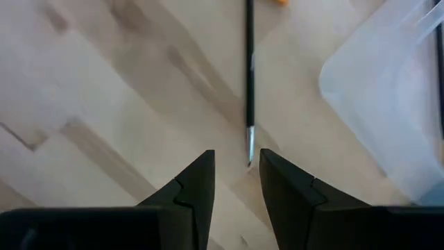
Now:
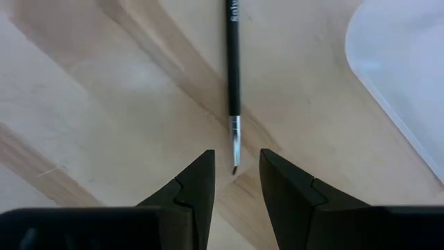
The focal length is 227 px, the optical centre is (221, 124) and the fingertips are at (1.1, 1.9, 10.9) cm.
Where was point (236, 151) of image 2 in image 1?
[251, 149]
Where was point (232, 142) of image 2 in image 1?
[248, 143]
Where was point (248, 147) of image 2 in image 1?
[258, 147]
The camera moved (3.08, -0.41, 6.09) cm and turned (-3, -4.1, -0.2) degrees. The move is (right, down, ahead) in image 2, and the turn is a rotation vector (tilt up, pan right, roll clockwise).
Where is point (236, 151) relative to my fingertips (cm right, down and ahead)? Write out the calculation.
Same point in image 1: (251, 149)
Lens distortion: small
Corrected for the turn = (251, 149) rotated by (3, 4.1, 0.2) degrees = (267, 137)
Shift in x = 267 - 236 = 31 px
Pixels from centre = 267 - 221 = 46 px
Depth = (focal length · move right - pixels from centre · move ahead) / shift = (227 · 3.08 - 46 · 6.09) / 31 = (699.16 - 280.14) / 31 = 419.02 / 31 = 13.5 cm
Right of the camera = (x - centre x) · depth / focal length = (236 - 221) · 13.5 / 227 = 0.9 cm
Down from the camera = (y - centre y) · depth / focal length = (151 - 124) · 13.5 / 227 = 1.6 cm
From the fingertips = (right, down, depth) - fingertips = (0.9, 1.6, 13.5) - (1.1, 1.9, 10.9) = (-0.2, -0.3, 2.6) cm
Between the fingers? no
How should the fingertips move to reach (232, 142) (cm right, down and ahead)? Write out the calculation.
Same point in image 1: (248, 143)
Lens distortion: small
Corrected for the turn = (248, 143) rotated by (3, 4.1, 0.2) degrees = (264, 131)
Shift in x = 264 - 232 = 32 px
Pixels from centre = 264 - 221 = 43 px
Depth = (focal length · move right - pixels from centre · move ahead) / shift = (227 · 3.08 - 43 · 6.09) / 32 = (699.16 - 261.87) / 32 = 437.29 / 32 = 13.7 cm
Right of the camera = (x - centre x) · depth / focal length = (232 - 221) · 13.7 / 227 = 0.7 cm
Down from the camera = (y - centre y) · depth / focal length = (142 - 124) · 13.7 / 227 = 1.1 cm
From the fingertips = (right, down, depth) - fingertips = (0.7, 1.1, 13.7) - (1.1, 1.9, 10.9) = (-0.4, -0.8, 2.8) cm
Between the fingers? no
